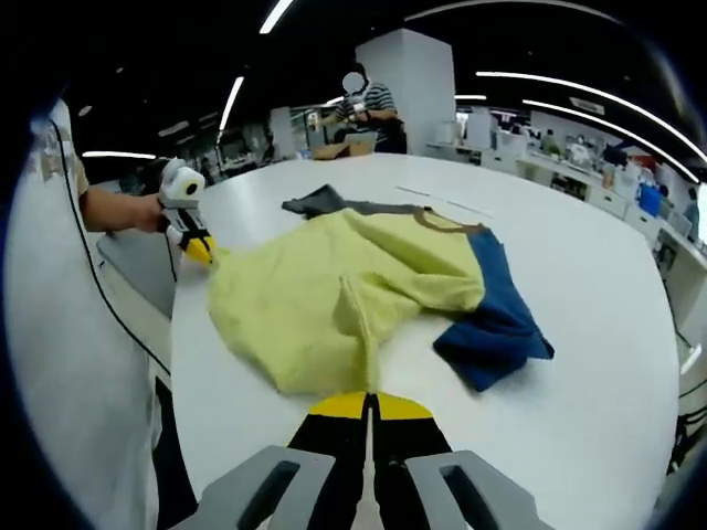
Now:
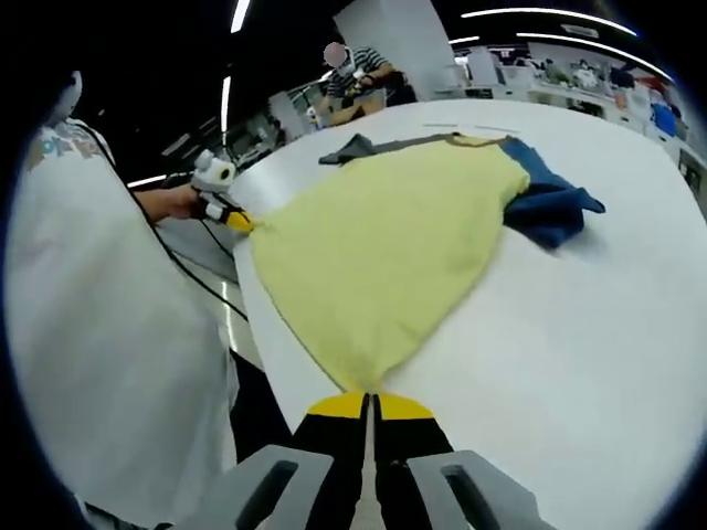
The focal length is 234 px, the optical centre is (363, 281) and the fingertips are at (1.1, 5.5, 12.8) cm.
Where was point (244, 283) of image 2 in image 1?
[180, 332]
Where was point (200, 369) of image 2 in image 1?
[126, 405]
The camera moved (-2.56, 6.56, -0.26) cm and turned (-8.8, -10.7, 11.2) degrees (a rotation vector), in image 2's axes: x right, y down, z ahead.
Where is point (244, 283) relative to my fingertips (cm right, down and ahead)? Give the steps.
Same point in image 1: (180, 332)
Lens distortion: too large to triangulate
Estimated depth: about 27.1 cm
Right of the camera: about -15.2 cm
Down from the camera: about 0.2 cm
From the fingertips = (right, down, depth) - fingertips = (-15.2, 0.2, 27.1) - (1.1, 5.5, 12.8) = (-16.3, -5.3, 14.3) cm
Would closing now pinch that exact spot? no
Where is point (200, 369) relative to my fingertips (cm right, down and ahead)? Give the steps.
Same point in image 1: (126, 405)
Lens distortion: too large to triangulate
Estimated depth: about 19.0 cm
Right of the camera: about -17.3 cm
Down from the camera: about 9.3 cm
From the fingertips = (right, down, depth) - fingertips = (-17.3, 9.3, 19.0) - (1.1, 5.5, 12.8) = (-18.4, 3.8, 6.2) cm
Would closing now pinch that exact spot? no
